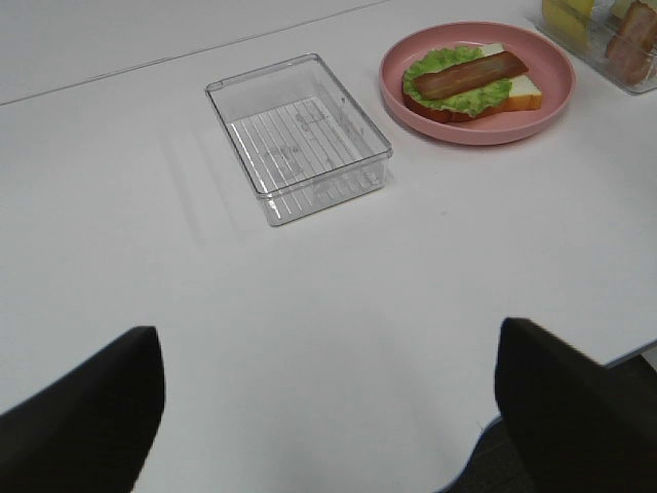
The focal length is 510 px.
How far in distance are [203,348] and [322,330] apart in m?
0.09

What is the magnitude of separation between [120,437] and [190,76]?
0.61 metres

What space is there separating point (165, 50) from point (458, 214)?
0.47 metres

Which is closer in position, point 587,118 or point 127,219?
point 127,219

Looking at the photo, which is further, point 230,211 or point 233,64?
point 233,64

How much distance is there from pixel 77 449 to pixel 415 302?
0.35 metres

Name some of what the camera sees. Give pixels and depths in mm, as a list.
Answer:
- table (155, 257): 462 mm

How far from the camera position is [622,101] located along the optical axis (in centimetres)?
56.4

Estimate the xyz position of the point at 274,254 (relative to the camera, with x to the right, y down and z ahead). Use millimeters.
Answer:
(-47, 27, 456)

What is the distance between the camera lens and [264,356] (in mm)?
391

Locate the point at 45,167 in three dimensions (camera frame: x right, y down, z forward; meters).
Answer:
(-0.304, -0.061, 0.553)

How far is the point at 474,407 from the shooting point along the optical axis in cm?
35.6

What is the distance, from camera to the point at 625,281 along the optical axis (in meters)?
0.41

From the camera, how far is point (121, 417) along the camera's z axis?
3.85 inches

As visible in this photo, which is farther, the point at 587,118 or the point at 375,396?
the point at 587,118

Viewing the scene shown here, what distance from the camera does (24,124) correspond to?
1.993 ft

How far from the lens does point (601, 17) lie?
603 millimetres

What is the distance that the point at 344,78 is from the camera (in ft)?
2.06
